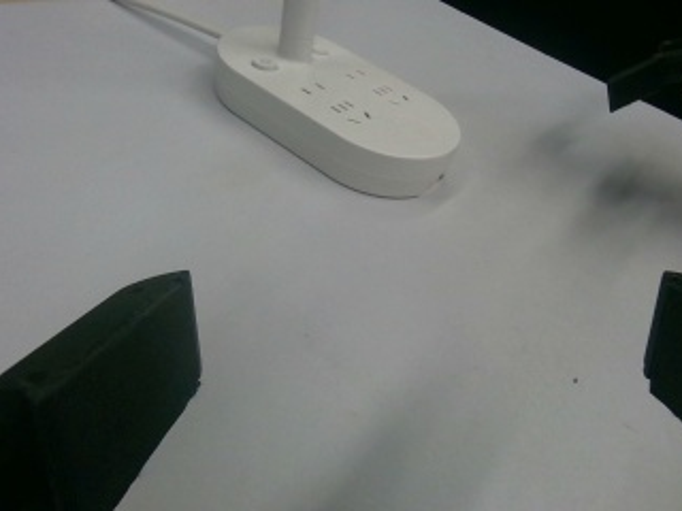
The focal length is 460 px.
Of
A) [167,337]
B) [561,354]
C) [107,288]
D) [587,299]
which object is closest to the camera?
[167,337]

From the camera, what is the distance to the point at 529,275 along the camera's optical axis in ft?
0.842

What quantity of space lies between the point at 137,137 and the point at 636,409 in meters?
0.298

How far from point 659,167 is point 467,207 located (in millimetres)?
232

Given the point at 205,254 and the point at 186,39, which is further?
the point at 186,39

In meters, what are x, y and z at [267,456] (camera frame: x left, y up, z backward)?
(0.026, -0.071, -0.165)

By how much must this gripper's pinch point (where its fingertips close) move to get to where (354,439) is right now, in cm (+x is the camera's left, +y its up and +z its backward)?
(1.4, -6.2, -6.2)

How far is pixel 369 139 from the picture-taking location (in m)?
0.261

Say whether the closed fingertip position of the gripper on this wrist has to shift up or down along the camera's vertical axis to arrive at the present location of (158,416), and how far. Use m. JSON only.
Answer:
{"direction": "down", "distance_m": 0.018}

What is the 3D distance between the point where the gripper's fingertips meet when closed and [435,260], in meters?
0.142

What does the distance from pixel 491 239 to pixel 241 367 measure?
165 millimetres

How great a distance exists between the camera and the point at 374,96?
0.300m

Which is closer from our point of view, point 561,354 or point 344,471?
point 344,471

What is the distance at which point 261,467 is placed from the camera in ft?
0.533

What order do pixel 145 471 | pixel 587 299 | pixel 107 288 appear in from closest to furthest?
pixel 145 471 < pixel 107 288 < pixel 587 299

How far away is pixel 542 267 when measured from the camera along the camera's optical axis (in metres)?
0.265

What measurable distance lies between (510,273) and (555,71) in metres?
0.352

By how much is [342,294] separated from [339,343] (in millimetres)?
28

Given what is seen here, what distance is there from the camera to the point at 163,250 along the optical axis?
22.1 centimetres

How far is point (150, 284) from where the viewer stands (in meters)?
0.082

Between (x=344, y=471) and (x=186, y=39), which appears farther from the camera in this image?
(x=186, y=39)

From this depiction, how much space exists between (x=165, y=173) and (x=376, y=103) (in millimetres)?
134

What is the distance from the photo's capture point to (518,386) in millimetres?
204

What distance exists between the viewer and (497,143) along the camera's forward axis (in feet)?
1.167

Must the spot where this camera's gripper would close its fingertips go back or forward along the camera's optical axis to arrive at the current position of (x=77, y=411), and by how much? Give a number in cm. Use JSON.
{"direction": "back", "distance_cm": 5.2}

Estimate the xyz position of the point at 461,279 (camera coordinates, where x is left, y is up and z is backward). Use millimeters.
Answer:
(-65, -13, -244)

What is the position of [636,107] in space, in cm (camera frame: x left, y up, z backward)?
(-31.9, 16.0, -47.1)
